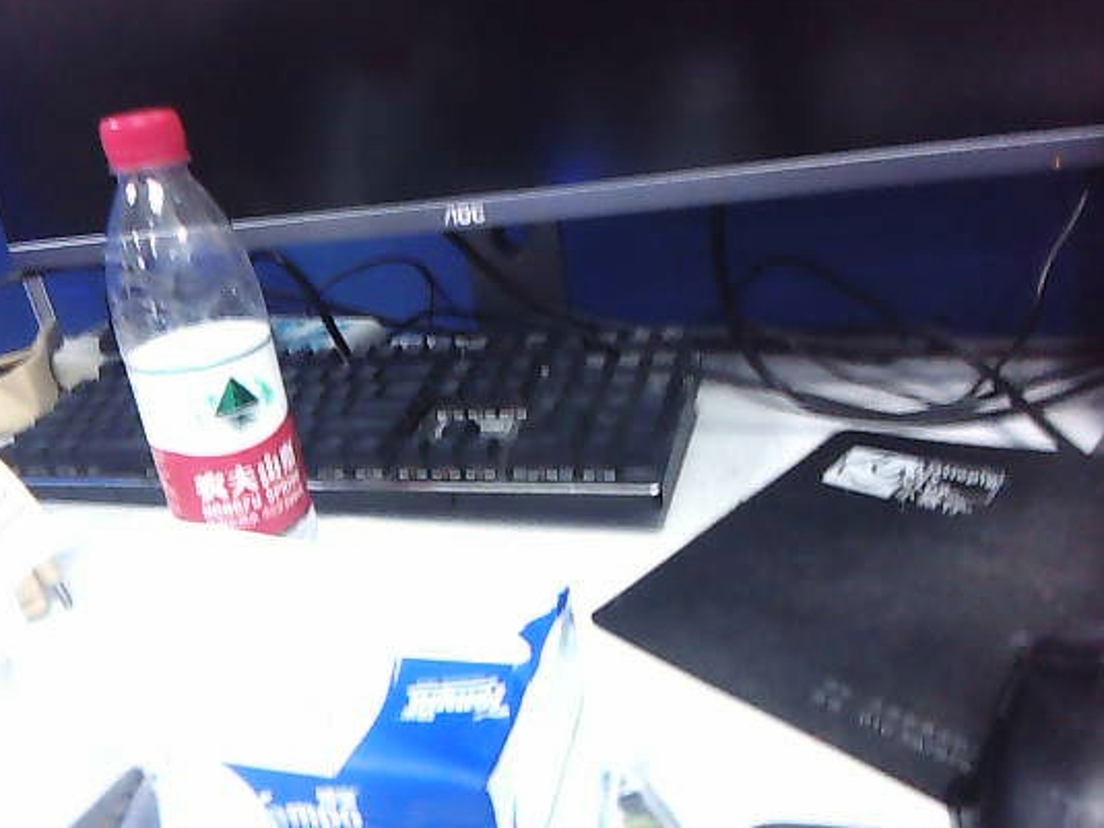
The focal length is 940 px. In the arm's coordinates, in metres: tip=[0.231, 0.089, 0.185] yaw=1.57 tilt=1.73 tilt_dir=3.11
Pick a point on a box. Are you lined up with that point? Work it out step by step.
Box: at (434, 746)
Spot straight below the gripper: below the picture
Offset right in the picture ~ -0.022 m
Offset up in the picture ~ 0.135 m
Picture right, in the arm's axes = (cos(yaw), sin(yaw)) = (cos(1.57), sin(1.57)) = (0.001, 1.000)
Picture up, in the arm's axes = (-sin(yaw), cos(yaw)) = (-1.000, 0.001)
Move = offset right * picture right + offset up * picture up = -0.022 * (0.001, 1.000) + 0.135 * (-1.000, 0.001) = (-0.135, -0.022) m
Target = tip + move = (0.231, 0.089) + (-0.135, -0.022) = (0.096, 0.067) m
Length of the move = sqrt((-0.135)**2 + (-0.022)**2) = 0.137 m
Lined up (within 0.02 m)? 0.137 >= 0.02, so no
